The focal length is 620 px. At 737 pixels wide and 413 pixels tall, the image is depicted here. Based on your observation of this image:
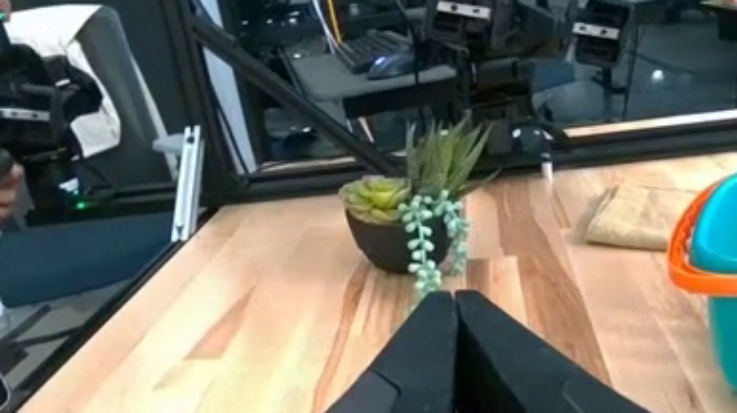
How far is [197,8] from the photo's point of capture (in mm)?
751

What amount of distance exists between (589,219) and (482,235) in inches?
4.10

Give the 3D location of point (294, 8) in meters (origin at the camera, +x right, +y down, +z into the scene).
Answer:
(-0.466, -1.258, 3.969)

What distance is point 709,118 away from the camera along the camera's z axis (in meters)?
0.789

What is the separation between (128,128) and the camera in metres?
1.991

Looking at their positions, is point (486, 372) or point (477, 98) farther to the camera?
point (477, 98)

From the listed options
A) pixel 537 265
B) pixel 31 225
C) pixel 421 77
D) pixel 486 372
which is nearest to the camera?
pixel 486 372

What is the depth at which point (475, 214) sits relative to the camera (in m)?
0.648

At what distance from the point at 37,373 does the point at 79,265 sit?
116.7cm

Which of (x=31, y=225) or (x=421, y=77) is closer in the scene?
(x=31, y=225)

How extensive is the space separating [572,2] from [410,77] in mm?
661

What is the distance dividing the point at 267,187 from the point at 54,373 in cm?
37.6

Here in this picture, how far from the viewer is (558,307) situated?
0.456 metres

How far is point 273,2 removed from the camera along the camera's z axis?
3.978m

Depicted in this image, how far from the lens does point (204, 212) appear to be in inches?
32.10

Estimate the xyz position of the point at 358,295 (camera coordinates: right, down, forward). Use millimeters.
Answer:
(-7, 76, 527)

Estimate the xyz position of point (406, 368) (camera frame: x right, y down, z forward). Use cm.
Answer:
(0.5, 2.0, 7.4)

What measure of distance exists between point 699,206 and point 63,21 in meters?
1.963

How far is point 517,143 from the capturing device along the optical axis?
75.1 cm

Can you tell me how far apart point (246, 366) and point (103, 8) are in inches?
71.85

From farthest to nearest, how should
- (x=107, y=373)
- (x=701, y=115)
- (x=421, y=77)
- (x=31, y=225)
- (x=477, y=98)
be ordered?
(x=421, y=77) > (x=31, y=225) > (x=701, y=115) > (x=477, y=98) > (x=107, y=373)

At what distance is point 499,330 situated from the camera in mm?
86

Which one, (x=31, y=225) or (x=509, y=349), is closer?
(x=509, y=349)
